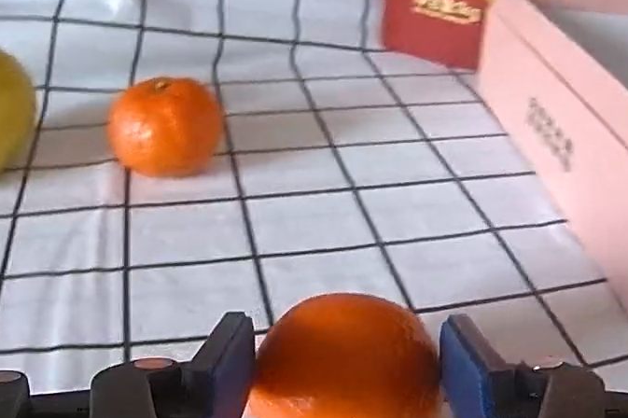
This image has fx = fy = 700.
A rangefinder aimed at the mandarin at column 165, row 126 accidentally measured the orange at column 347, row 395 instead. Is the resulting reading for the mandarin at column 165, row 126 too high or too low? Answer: too low
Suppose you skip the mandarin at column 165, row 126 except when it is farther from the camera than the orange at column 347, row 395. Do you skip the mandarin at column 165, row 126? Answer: no
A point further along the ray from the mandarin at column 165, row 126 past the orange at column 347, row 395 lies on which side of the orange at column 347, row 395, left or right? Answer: right
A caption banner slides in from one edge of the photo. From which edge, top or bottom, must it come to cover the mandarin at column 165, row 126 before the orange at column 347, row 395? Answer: top
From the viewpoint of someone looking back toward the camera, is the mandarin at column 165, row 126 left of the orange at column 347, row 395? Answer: no
